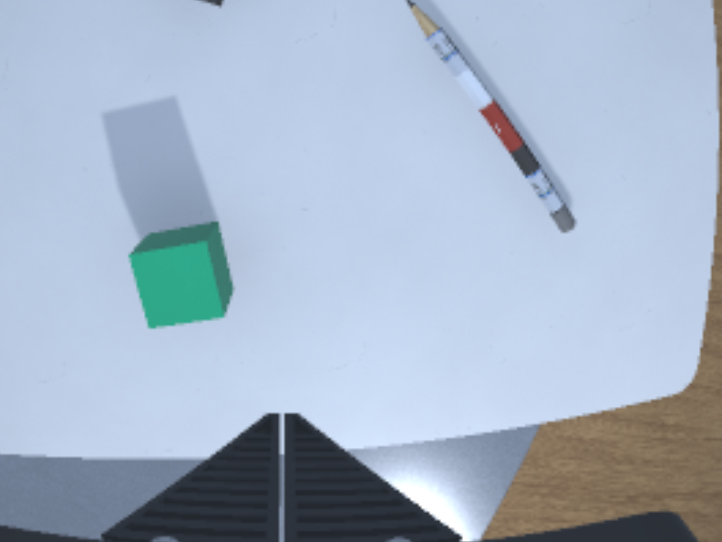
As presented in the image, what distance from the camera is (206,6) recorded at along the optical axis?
230mm

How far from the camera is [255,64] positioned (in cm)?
24.0

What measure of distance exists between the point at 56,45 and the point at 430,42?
16.9 cm

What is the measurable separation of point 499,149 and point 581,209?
5.3cm

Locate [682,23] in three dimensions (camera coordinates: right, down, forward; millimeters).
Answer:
(166, -118, 250)

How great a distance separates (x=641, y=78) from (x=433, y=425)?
0.671 feet

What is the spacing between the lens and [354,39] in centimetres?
24.1

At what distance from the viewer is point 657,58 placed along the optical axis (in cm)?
25.5

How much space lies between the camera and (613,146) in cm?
26.7

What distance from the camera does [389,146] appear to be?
25.7 cm

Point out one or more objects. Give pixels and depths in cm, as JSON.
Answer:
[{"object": "pencil", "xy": [496, 119], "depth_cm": 24.9}, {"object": "block", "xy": [181, 275], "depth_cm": 23.3}]

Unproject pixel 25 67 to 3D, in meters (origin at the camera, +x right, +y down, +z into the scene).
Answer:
(-0.153, -0.093, 0.229)

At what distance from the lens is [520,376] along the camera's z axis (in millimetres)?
302

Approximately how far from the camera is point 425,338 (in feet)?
0.95
